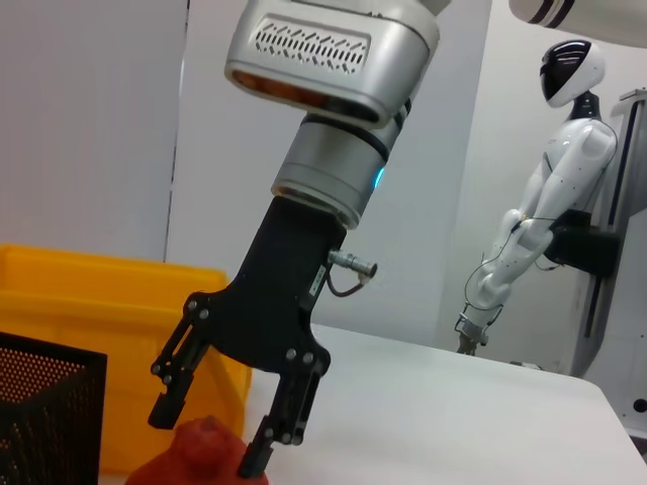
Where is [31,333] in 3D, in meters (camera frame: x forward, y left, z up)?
(0.397, 0.182, -0.057)

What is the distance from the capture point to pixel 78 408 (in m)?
0.315

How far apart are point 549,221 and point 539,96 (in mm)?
722

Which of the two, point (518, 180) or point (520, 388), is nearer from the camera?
point (520, 388)

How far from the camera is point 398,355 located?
29.96 inches

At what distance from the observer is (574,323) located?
2.040 metres

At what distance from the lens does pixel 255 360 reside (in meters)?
0.325

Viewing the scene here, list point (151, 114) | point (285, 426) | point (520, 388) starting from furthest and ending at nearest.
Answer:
point (151, 114) > point (520, 388) > point (285, 426)

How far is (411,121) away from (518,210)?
55.31 inches

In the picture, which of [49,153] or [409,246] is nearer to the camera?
[49,153]

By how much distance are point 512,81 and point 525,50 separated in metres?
0.122

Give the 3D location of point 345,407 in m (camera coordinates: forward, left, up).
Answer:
(0.584, -0.027, -0.154)

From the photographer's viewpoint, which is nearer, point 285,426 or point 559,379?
point 285,426

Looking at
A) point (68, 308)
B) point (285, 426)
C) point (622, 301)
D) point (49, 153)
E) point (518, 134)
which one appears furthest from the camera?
point (518, 134)

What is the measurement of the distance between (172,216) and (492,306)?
1380 mm

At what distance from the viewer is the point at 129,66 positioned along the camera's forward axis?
744 mm

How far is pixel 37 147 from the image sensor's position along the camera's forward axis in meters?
0.609

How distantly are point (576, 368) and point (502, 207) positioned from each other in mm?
723

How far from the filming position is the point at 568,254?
1.947 m

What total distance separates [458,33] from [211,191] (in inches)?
15.57

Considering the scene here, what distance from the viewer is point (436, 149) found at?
2.705ft

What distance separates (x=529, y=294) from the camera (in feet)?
8.398

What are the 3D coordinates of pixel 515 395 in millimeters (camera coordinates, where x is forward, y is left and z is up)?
(681, -217, -165)
